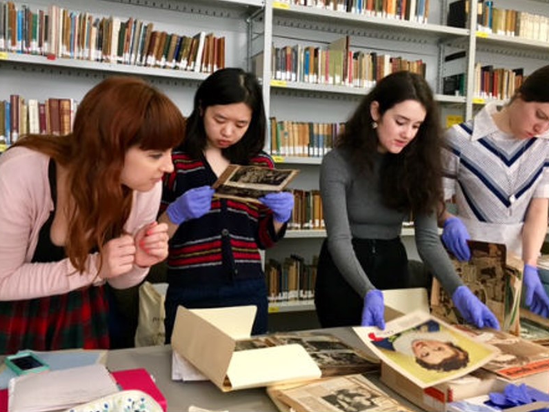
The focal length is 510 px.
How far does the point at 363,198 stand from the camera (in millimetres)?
1622

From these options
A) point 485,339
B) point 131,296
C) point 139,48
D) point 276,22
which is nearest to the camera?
point 485,339

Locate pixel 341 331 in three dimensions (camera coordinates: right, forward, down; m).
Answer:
(0.18, 1.37, 0.34)

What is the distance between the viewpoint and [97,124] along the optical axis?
1.06 m

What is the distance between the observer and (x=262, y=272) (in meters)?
1.63

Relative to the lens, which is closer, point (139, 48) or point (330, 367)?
point (330, 367)

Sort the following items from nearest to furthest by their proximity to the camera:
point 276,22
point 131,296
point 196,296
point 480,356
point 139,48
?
point 480,356 → point 196,296 → point 131,296 → point 139,48 → point 276,22

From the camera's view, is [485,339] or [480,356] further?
[485,339]

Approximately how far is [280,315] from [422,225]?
6.87 feet

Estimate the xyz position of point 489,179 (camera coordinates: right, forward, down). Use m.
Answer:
(0.72, 1.70, -0.09)

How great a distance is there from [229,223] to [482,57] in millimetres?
3202

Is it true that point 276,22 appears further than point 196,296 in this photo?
Yes

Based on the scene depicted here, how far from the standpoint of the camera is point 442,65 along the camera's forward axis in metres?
3.74

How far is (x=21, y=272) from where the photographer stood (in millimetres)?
1093

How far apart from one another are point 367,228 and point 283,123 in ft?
5.30

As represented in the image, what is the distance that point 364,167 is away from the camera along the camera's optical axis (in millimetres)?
1606

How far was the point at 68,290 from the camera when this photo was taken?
1120mm

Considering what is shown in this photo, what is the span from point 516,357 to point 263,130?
960 millimetres

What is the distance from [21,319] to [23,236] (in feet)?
0.76

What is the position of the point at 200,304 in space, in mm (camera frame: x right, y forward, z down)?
(-215, 1488, 286)

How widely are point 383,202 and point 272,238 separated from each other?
37 cm

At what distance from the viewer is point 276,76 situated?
3.05 m

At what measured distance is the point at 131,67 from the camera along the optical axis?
272cm
